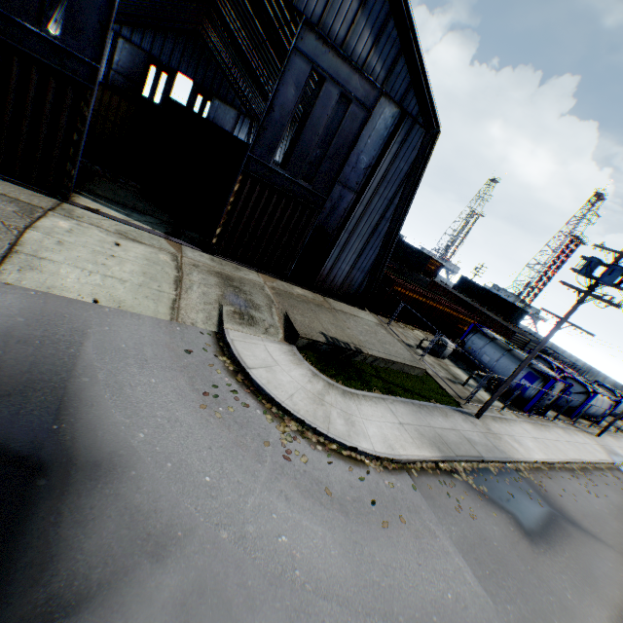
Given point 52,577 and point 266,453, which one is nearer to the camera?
point 52,577

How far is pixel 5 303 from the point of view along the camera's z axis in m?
7.47

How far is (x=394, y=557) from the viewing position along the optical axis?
671 cm

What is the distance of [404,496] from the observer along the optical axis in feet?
27.8

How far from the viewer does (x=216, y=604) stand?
15.0ft

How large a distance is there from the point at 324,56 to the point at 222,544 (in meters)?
16.9

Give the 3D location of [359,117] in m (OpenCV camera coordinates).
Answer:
(2.31, -9.32, 14.95)

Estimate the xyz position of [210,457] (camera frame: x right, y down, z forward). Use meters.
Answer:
(-2.14, 3.09, 6.61)

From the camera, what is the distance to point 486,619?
21.3ft

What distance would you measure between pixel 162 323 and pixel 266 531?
6711 mm

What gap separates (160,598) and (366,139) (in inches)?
699

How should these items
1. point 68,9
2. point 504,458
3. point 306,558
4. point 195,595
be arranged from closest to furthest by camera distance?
point 195,595
point 306,558
point 68,9
point 504,458

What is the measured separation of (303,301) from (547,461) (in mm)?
14571

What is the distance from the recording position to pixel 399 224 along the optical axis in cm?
1881

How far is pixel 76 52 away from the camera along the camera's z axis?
34.9 feet

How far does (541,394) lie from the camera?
20.2 metres

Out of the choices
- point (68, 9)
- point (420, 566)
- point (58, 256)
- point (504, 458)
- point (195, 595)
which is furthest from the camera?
point (504, 458)

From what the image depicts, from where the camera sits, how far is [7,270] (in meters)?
8.29

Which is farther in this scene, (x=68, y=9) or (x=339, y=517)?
(x=68, y=9)

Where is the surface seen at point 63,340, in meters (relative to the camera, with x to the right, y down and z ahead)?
(-5.86, 0.68, 7.37)

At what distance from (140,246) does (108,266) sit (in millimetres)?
2363

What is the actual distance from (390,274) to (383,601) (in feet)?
73.6
